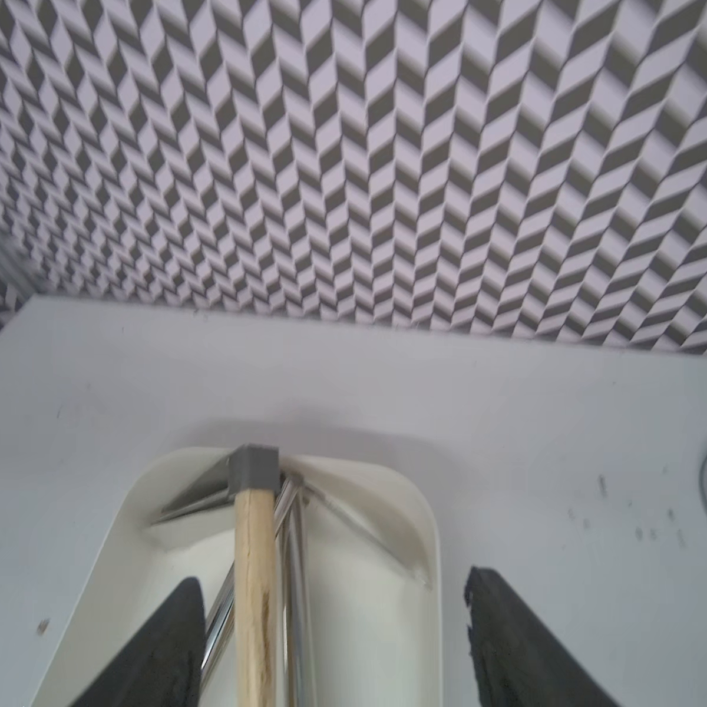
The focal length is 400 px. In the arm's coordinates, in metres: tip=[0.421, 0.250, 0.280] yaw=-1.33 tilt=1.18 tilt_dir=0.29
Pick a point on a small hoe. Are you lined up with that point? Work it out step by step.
Small hoe: at (255, 551)
Where the gripper would land if lowered vertically: (340, 684)
Gap right in the image ≈ -0.051 m
Gap up in the image ≈ 0.063 m
Image right, in the arm's axes = (cos(yaw), sin(yaw)) = (cos(-1.33), sin(-1.33)) = (0.238, -0.971)
Image up, in the arm's axes = (-sin(yaw), cos(yaw)) = (0.971, 0.238)
Move = gap right * image right + gap up * image up = -0.051 * (0.238, -0.971) + 0.063 * (0.971, 0.238) = (0.049, 0.065) m
New position = tip + move = (0.421, 0.250) + (0.049, 0.065) = (0.470, 0.315) m
Length of the move = sqrt(0.049^2 + 0.065^2) = 0.081 m
Lined up (within 0.02 m)? 0.081 >= 0.02, so no
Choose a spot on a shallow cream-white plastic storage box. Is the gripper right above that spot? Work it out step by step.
Shallow cream-white plastic storage box: at (433, 551)
Where the gripper would land if lowered vertically: (340, 684)
Gap right in the image ≈ 0.075 m
Gap up in the image ≈ 0.071 m
Image right, in the arm's axes = (cos(yaw), sin(yaw)) = (cos(-1.33), sin(-1.33)) = (0.238, -0.971)
Image up, in the arm's axes = (-sin(yaw), cos(yaw)) = (0.971, 0.238)
Move = gap right * image right + gap up * image up = 0.075 * (0.238, -0.971) + 0.071 * (0.971, 0.238) = (0.087, -0.056) m
New position = tip + move = (0.421, 0.250) + (0.087, -0.056) = (0.508, 0.194) m
Length of the move = sqrt(0.087^2 + (-0.056)^2) = 0.103 m
Lined up (within 0.02 m)? 0.103 >= 0.02, so no
